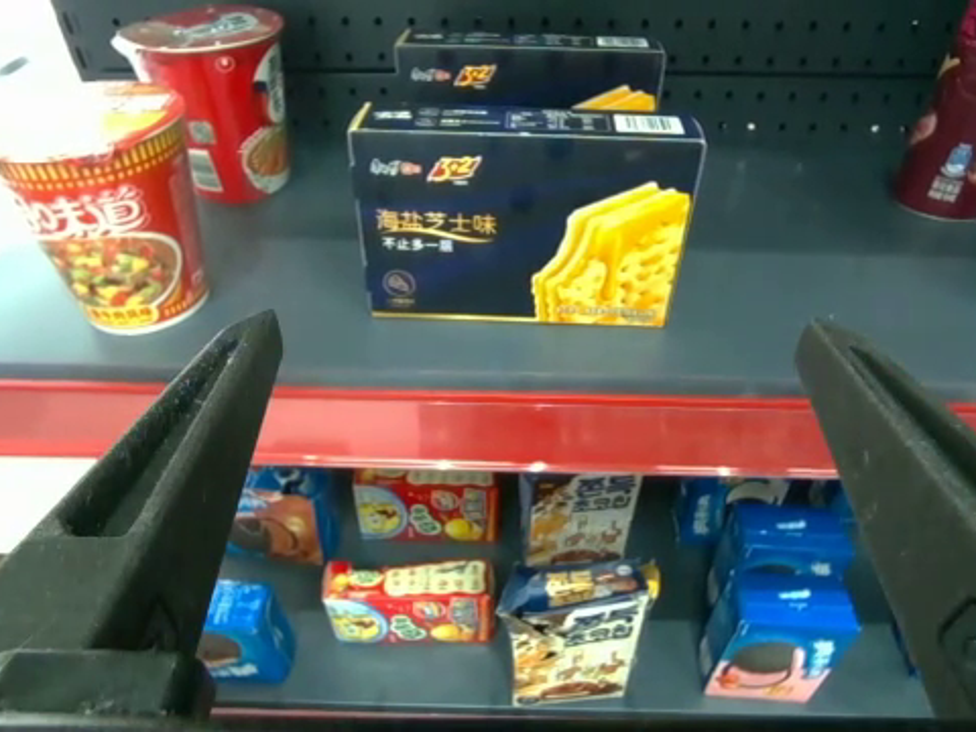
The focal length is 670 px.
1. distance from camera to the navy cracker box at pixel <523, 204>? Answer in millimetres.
300 millimetres
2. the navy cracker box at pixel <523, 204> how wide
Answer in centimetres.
10.1 centimetres
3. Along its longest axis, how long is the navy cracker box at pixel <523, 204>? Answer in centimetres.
15.3 centimetres
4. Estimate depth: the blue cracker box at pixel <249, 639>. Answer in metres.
0.558 metres
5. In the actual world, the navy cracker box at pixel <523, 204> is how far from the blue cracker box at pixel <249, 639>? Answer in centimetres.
45.2 centimetres
